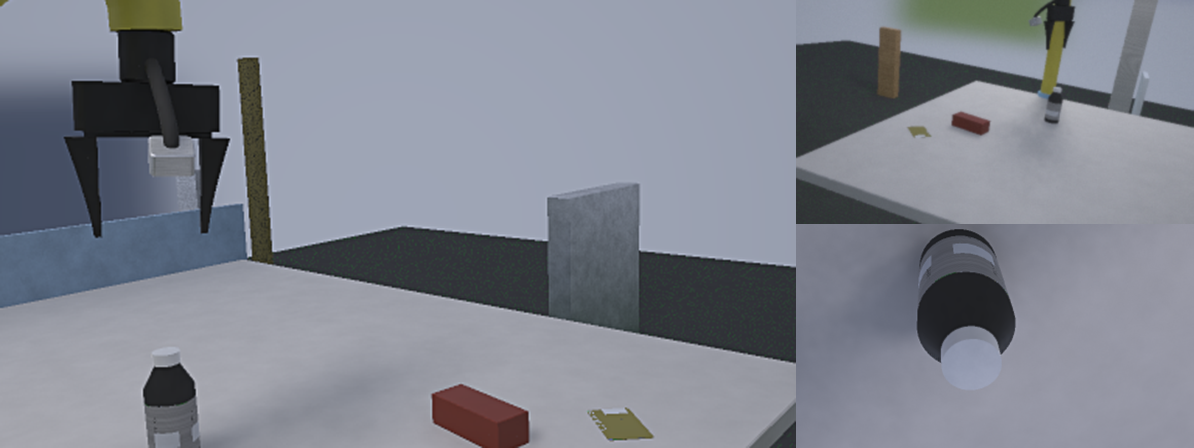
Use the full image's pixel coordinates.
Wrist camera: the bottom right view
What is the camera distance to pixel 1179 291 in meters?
0.392

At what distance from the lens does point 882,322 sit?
37.5cm

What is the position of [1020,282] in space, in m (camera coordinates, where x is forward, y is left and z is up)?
(0.372, -0.019, 0.040)

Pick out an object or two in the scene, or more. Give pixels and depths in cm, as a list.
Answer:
- bottle [963, 308]: 25.8 cm

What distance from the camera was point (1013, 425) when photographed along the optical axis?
43.9 cm

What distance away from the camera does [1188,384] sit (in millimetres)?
438

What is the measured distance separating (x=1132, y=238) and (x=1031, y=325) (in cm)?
9.6

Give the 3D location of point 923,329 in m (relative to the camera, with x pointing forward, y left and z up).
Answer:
(0.272, 0.040, 0.004)

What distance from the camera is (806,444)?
42.4cm

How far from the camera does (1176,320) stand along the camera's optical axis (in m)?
0.404

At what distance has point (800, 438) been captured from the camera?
1.380 ft

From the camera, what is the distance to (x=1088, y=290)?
382 mm
